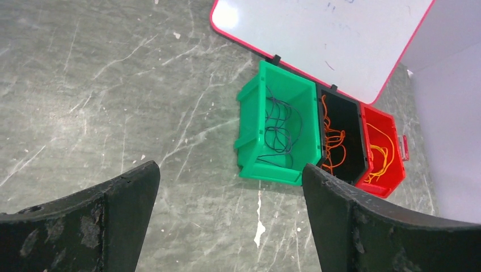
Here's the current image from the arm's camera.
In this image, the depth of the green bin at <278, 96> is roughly 18.4 inches.
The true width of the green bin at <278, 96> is 5.2 inches.
